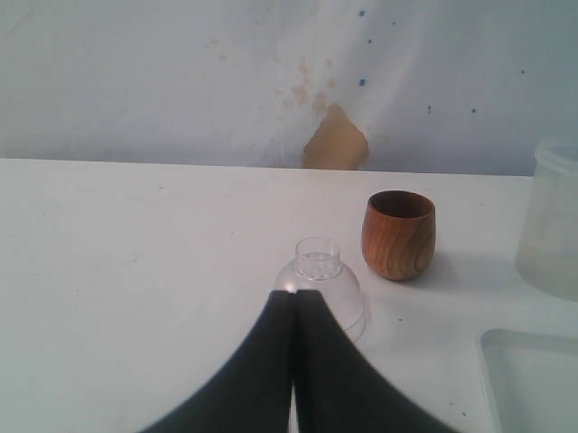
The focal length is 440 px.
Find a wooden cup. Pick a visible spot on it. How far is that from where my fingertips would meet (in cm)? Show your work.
Where the fingertips would meet: at (294, 315), depth ≈ 12.0 cm
Wooden cup: at (398, 234), depth ≈ 43.6 cm
Ahead = object depth - fingertip depth = 43.6 - 12.0 = 31.6 cm
Right of the fingertips ≈ 10.7 cm
Down from the fingertips ≈ 0.6 cm
Distance = √(ahead² + right² + down²) = √(31.6² + 10.7² + 0.6²) = 33.4 cm
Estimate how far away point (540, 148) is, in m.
0.466
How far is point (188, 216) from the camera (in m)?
0.611
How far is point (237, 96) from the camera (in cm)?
77.5
